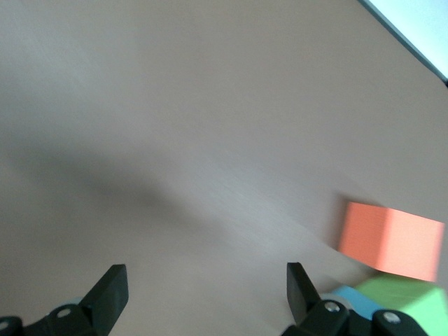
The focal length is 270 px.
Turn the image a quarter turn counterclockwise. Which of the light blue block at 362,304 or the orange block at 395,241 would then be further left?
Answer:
The orange block.
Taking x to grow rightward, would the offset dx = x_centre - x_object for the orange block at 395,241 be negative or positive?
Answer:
Negative.
